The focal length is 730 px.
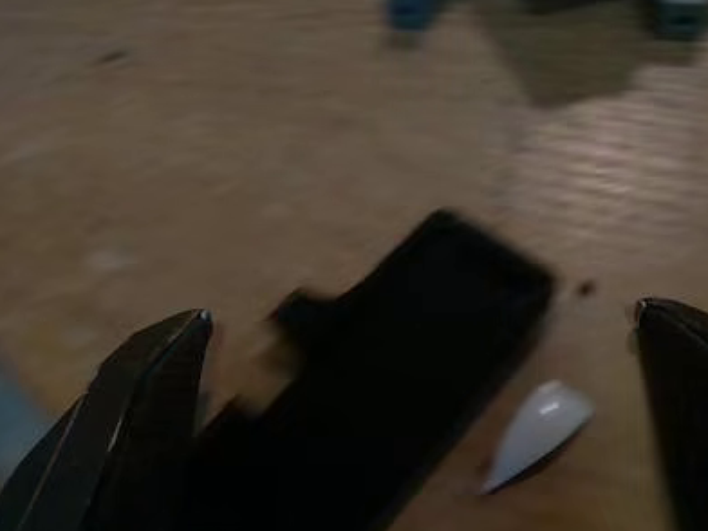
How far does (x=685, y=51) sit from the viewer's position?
0.550 feet

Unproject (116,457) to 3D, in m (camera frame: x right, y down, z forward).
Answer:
(-0.024, 0.019, 0.075)

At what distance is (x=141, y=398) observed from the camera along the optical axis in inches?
3.28

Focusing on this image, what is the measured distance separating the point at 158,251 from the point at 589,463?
0.314ft

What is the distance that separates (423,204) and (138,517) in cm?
9.2

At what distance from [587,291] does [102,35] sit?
0.482 feet

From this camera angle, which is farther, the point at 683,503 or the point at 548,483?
the point at 548,483

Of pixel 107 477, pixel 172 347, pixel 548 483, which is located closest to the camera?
pixel 107 477

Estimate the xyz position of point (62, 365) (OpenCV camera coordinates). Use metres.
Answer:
(-0.057, 0.019, 0.145)

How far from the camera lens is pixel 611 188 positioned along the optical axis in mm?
149

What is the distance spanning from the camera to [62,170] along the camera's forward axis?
0.578 ft

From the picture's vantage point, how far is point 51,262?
0.160 meters

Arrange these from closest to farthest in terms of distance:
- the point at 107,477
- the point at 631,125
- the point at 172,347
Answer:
the point at 107,477
the point at 172,347
the point at 631,125

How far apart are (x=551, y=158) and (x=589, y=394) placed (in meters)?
0.055

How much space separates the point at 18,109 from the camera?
0.623 feet

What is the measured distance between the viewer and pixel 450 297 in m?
0.133

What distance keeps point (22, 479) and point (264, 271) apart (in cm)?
8.1

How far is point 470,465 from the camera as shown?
0.400 ft

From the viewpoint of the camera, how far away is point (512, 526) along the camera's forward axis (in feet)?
0.378

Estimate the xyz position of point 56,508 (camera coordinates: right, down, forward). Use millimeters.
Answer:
(-27, 22, 69)

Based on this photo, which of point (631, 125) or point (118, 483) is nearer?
point (118, 483)

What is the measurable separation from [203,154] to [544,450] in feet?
0.333

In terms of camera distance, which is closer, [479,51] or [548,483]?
[548,483]
